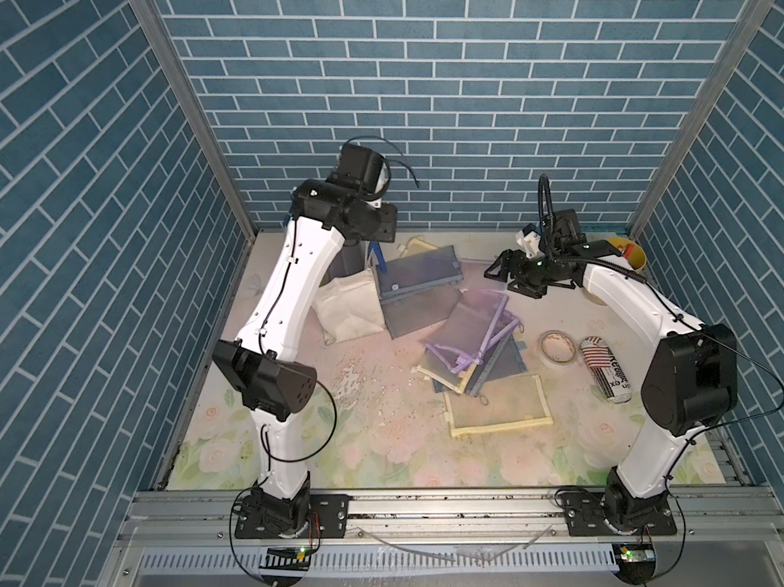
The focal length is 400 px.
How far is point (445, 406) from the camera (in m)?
0.884
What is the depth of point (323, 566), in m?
0.707
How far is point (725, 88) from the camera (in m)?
0.900
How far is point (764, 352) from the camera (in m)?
0.793
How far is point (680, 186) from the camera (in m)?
1.060
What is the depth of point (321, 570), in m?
0.704
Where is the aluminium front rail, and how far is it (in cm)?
(179, 519), 75.9 cm
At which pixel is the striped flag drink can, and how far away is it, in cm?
(600, 360), 92.7 cm
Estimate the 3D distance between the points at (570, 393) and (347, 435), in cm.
50.4
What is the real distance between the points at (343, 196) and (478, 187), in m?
0.685
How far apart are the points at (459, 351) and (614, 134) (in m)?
0.674
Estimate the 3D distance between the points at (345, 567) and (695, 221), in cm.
106.7
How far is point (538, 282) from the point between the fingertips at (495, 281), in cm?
12.6
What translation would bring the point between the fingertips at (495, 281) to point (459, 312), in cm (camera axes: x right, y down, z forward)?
-7.0, 8.4, 12.8
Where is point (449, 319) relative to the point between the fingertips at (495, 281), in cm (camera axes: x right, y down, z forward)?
-9.7, 9.8, 10.5
